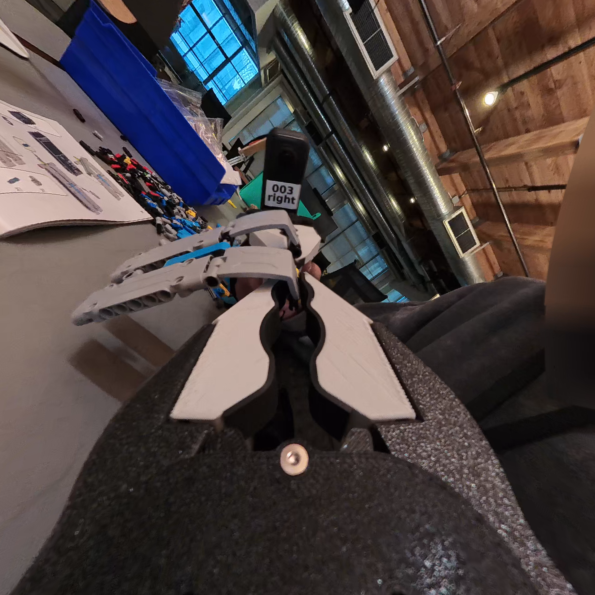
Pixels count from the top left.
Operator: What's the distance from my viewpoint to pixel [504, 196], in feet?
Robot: 11.3 ft
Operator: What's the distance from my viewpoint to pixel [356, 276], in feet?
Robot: 5.2 ft
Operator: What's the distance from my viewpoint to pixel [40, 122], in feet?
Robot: 0.8 ft
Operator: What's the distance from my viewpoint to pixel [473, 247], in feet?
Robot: 12.1 ft
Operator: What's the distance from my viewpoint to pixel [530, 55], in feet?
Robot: 7.4 ft
